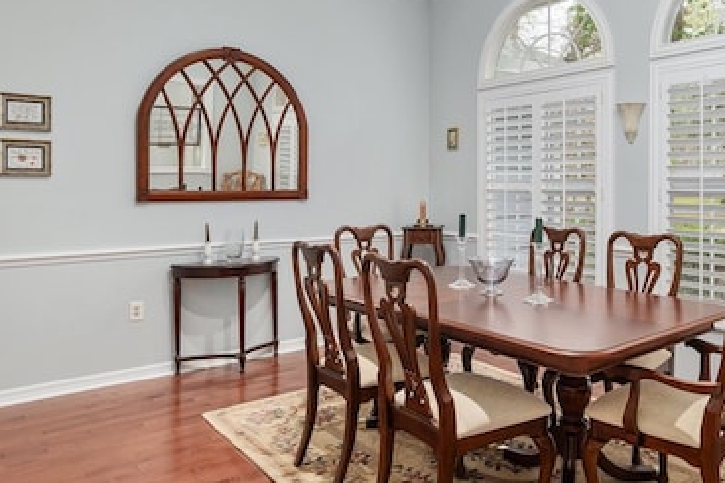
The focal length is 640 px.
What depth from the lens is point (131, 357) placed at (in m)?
4.36

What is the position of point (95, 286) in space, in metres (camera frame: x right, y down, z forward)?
(-1.60, 0.26, 4.22)

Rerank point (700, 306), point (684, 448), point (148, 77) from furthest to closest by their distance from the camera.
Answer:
point (148, 77) > point (700, 306) > point (684, 448)

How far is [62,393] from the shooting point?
4.15 meters

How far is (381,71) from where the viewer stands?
523cm

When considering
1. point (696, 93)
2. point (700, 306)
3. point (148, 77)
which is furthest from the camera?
point (148, 77)

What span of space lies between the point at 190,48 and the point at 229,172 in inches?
34.2

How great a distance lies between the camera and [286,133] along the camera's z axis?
15.7 feet

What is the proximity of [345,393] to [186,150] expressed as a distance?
7.84 feet

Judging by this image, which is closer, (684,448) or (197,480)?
(684,448)

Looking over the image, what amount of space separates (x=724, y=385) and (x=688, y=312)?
630 millimetres

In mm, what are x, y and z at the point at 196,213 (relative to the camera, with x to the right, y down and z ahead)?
(-1094, -201, 4505)

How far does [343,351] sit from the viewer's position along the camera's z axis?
2.65 meters

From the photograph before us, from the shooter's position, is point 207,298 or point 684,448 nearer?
point 684,448

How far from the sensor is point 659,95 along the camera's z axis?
3577 millimetres

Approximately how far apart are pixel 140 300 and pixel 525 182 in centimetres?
273

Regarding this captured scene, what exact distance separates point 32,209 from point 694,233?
384 cm

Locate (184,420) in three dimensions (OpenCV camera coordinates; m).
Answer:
(-0.91, 0.93, 3.64)

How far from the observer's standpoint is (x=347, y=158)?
5.12 meters

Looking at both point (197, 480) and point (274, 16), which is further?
point (274, 16)

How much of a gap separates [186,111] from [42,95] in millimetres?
811

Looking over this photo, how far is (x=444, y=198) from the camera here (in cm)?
541

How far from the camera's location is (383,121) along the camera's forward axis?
5.28 m
